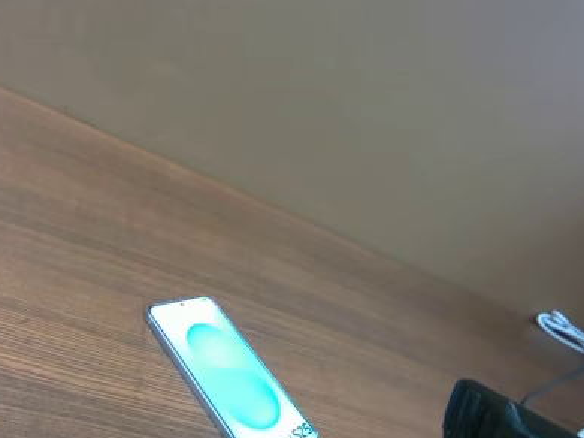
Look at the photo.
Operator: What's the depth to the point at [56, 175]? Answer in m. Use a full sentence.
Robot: Relative to the camera, the point at [56, 175] sits at a depth of 0.438 m.
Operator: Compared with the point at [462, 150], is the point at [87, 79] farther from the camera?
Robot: no
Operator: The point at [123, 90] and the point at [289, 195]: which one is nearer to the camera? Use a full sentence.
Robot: Of the point at [123, 90] and the point at [289, 195], the camera is closer to the point at [123, 90].
